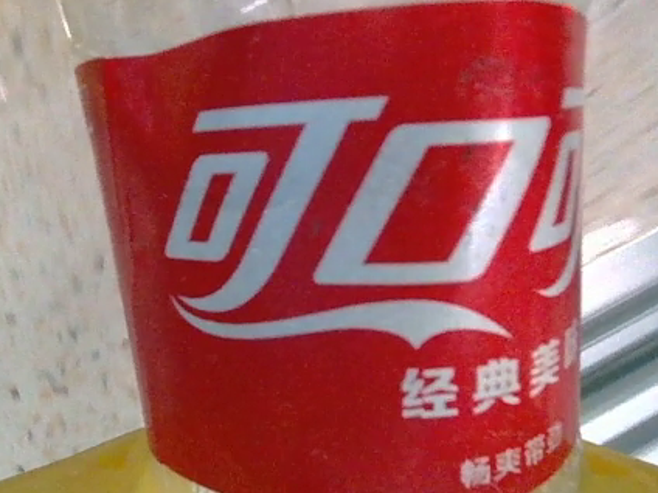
[INFO] distance camera to the red label at <348, 264> (centimetres): 5
[INFO] distance camera to the surface at <53, 383> (centimetres): 16
[INFO] the surface at <81, 275> z distance from camera (centimetres): 15
[INFO] the surface at <644, 406> depth value (centimetres): 18
